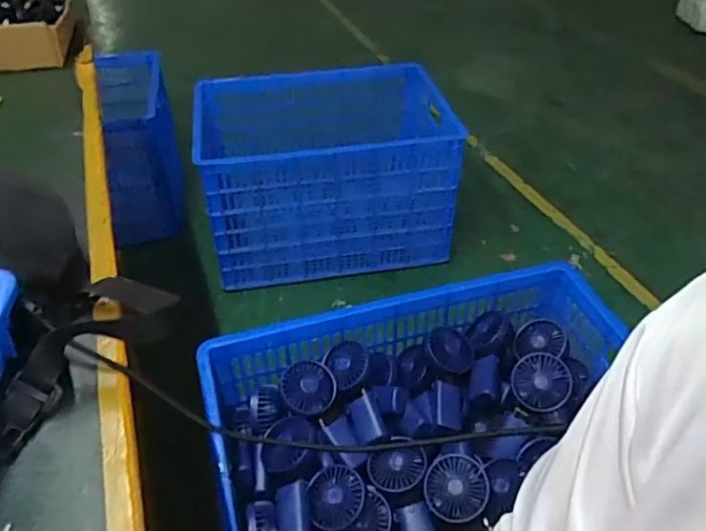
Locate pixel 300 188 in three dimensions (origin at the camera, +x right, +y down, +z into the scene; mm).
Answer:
(-129, -187, 1425)

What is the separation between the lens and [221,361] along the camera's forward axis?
926 millimetres

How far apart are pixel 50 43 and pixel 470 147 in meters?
1.497

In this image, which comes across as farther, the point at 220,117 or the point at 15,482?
the point at 220,117

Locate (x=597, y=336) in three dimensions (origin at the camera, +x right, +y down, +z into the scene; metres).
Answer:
(0.410, 0.119, 0.982)

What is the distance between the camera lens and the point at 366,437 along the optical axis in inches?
35.22

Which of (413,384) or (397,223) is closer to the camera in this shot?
(413,384)

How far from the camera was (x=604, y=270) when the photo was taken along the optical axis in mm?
1606

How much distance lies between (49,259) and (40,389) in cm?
13.1

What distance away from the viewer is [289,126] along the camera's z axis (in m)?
1.610

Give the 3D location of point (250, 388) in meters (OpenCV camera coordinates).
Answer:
(-0.168, 0.201, 0.962)

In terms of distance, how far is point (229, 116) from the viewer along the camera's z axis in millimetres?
1540

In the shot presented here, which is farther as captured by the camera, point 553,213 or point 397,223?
point 553,213

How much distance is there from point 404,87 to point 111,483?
1360mm

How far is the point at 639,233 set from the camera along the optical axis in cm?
176.3

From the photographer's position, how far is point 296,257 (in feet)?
5.075

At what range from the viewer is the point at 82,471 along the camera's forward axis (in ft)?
1.344

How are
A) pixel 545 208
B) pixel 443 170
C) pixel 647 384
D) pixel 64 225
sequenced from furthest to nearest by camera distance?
pixel 545 208, pixel 443 170, pixel 64 225, pixel 647 384

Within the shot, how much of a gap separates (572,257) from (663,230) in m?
0.347

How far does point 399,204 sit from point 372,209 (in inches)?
2.71

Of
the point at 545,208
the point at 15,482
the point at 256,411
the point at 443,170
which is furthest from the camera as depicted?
the point at 545,208

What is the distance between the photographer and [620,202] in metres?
1.810

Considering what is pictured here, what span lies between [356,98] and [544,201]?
689 mm
